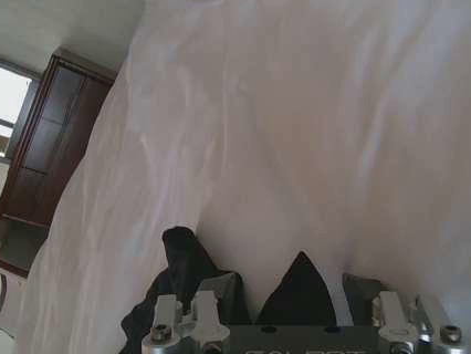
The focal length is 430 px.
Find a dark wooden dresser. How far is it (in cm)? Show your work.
Pixel: (73, 89)
Edges: (19, 220), (85, 61)
Size in the image = sqrt((85 - 19)^2 + (220 - 61)^2) = 172 px
Actual size: about 115.2 cm
Depth = focal length * actual size / size in the image = 430 * 115.2 / 172 = 288.0 cm
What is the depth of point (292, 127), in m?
0.262
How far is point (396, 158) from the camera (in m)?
0.189
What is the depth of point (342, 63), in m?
0.243
